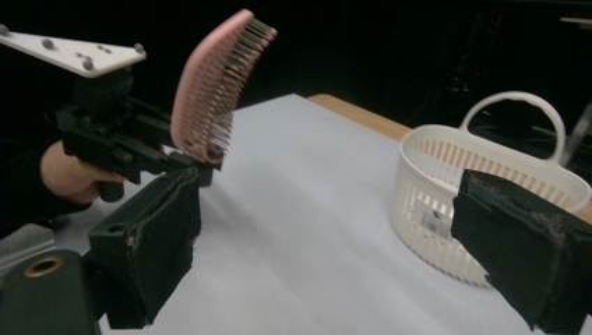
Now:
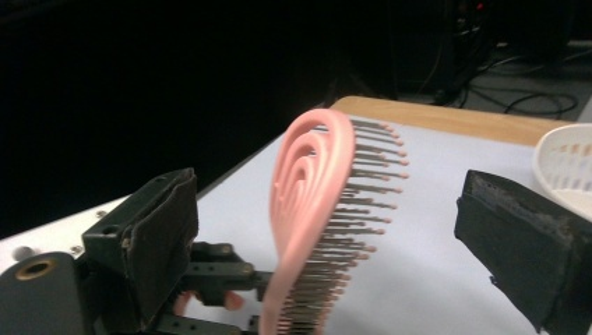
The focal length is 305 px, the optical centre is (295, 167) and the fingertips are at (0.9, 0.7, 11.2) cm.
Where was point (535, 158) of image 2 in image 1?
[401, 145]
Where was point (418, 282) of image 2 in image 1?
[309, 213]
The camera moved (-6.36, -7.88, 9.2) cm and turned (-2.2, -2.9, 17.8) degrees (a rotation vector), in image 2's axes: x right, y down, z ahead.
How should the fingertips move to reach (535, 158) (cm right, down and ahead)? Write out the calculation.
In image 1: (401, 145)
Lens distortion: small
Without the rotation = (401, 145) rotated by (2.2, 2.9, -17.8) degrees = (405, 98)
Disparity in x = 405 - 535 = -130 px
Pixels from centre = 405 - 295 = 110 px
Depth = (focal length * move right - pixels from centre * move ahead) / disparity = (305 * (-6.36) - 110 * 9.2) / (-130) = (-1939.8 - 1012) / (-130) = -2951.8 / (-130) = 22.7 cm
Right of the camera ~ 18.1 cm
Down from the camera ~ -0.6 cm
Offset = (right, down, depth) - fingertips = (18.1, -0.6, 22.7) - (0.9, 0.7, 11.2) = (17.2, -1.3, 11.5) cm
Between the fingers? no
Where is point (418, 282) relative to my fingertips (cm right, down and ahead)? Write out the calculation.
In image 1: (309, 213)
Lens distortion: small
Without the rotation = (309, 213) rotated by (2.2, 2.9, -17.8) degrees = (336, 193)
Disparity in y = 193 - 282 = -89 px
Pixels from centre = 193 - 167 = 26 px
Depth = (focal length * move down - pixels from centre * move ahead) / disparity = (305 * (-7.88) - 26 * 9.2) / (-89) = (-2403.4 - 239.2) / (-89) = -2642.6 / (-89) = 29.7 cm
Right of the camera ~ 12.1 cm
Down from the camera ~ 11.4 cm
Offset = (right, down, depth) - fingertips = (12.1, 11.4, 29.7) - (0.9, 0.7, 11.2) = (11.2, 10.7, 18.5) cm
Between the fingers? no
